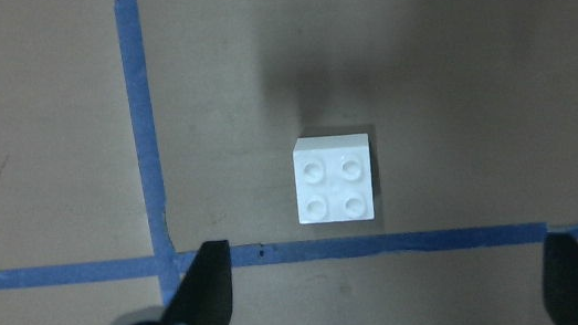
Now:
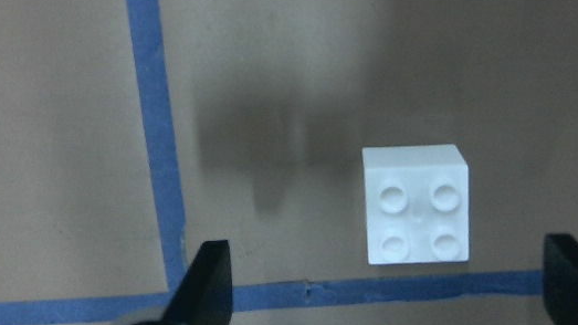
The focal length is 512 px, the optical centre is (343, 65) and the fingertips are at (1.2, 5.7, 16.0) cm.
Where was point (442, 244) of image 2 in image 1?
[352, 206]
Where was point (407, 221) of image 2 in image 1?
[325, 189]
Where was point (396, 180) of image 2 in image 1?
[315, 159]
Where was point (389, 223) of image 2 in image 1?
[312, 191]
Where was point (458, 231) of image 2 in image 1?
[363, 196]
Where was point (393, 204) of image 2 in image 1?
[314, 177]
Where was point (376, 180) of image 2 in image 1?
[301, 160]
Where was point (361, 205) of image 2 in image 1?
[293, 179]
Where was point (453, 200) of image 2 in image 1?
[358, 172]
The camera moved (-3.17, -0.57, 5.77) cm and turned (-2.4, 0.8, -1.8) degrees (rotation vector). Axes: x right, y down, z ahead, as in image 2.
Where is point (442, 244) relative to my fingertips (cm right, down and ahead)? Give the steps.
Match in image 1: (352, 206)
Lens distortion: small
Corrected for the turn = (352, 206) rotated by (2.4, -0.8, 1.8) degrees = (341, 183)
Disparity in x = 341 - 442 = -101 px
Pixels from centre = 341 - 343 = -2 px
Depth = (focal length * move right - pixels from centre * move ahead) / disparity = (512 * (-3.17) - (-2) * 5.77) / (-101) = (-1623.04 - (-11.54)) / (-101) = -1611.5 / (-101) = 16.0 cm
Right of the camera = (x - centre x) * depth / focal length = (442 - 343) * 16.0 / 512 = 3.1 cm
Down from the camera = (y - centre y) * depth / focal length = (244 - 65) * 16.0 / 512 = 5.6 cm
Offset = (right, down, depth) - fingertips = (3.1, 5.6, 16.0) - (1.2, 5.7, 16.0) = (1.9, -0.1, 0.0) cm
Between the fingers? yes
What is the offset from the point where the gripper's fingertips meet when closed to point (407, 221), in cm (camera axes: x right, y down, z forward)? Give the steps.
Match in image 1: (325, 189)
Lens distortion: small
Corrected for the turn = (325, 189) rotated by (2.4, -0.8, 1.8) degrees = (315, 166)
Disparity in x = 315 - 407 = -92 px
Pixels from centre = 315 - 343 = -28 px
Depth = (focal length * move right - pixels from centre * move ahead) / disparity = (512 * (-3.17) - (-28) * 5.77) / (-92) = (-1623.04 - (-161.56)) / (-92) = -1461.48 / (-92) = 15.9 cm
Right of the camera = (x - centre x) * depth / focal length = (407 - 343) * 15.9 / 512 = 2.0 cm
Down from the camera = (y - centre y) * depth / focal length = (221 - 65) * 15.9 / 512 = 4.8 cm
Offset = (right, down, depth) - fingertips = (2.0, 4.8, 15.9) - (1.2, 5.7, 16.0) = (0.8, -0.9, -0.1) cm
Between the fingers? yes
